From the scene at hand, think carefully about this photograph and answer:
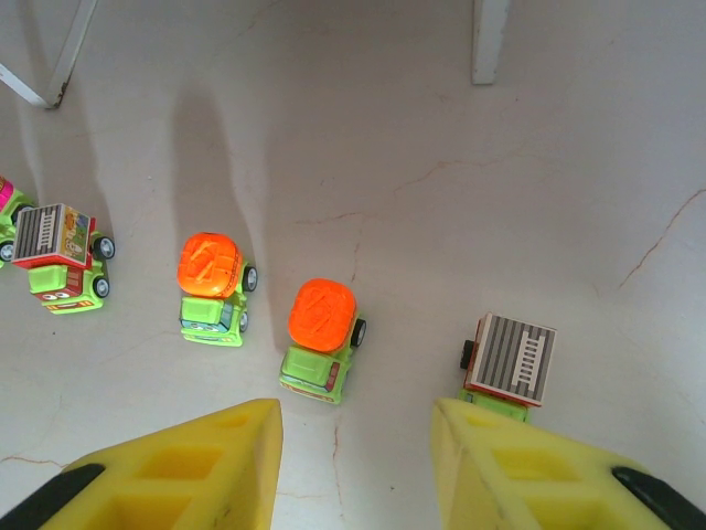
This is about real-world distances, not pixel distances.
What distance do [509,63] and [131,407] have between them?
0.893ft

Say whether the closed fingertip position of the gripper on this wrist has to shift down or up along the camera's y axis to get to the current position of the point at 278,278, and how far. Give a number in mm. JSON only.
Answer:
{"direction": "up", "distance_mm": 27}

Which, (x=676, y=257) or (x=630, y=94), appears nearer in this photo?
(x=676, y=257)

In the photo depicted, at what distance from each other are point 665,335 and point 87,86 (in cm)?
36.5

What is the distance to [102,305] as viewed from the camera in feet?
0.774

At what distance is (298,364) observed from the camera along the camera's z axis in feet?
0.585

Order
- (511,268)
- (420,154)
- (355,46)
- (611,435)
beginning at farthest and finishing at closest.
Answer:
(355,46), (420,154), (511,268), (611,435)

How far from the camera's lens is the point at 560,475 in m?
0.067

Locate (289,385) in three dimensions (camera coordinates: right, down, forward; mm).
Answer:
(-27, 53, 191)

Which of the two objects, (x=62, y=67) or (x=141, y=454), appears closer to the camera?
(x=141, y=454)

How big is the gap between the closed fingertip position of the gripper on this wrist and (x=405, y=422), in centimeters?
10.7

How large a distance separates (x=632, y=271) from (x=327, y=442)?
0.522 ft

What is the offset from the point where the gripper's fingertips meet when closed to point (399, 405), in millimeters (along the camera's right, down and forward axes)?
(21, 30, 101)

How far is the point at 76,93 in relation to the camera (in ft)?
0.956

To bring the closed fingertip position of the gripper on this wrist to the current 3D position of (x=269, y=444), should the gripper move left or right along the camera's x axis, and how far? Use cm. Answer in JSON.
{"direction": "left", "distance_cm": 1.7}

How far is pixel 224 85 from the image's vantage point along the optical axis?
0.271 m

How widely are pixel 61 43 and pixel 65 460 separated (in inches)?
11.12

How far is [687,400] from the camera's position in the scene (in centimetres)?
17.7

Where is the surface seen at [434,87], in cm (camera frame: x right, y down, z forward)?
(4.7, -10.0, 24.5)

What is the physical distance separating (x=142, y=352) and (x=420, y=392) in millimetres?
143

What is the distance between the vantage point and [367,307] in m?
0.211

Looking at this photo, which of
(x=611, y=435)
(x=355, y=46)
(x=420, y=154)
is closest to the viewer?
(x=611, y=435)

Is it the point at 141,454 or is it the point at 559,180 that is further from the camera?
the point at 559,180

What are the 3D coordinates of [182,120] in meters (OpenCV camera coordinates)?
(-0.105, -0.090, 0.268)

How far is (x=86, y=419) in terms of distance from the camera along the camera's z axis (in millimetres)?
218

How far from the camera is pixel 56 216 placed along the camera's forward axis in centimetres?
21.4

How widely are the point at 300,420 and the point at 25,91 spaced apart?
0.265m
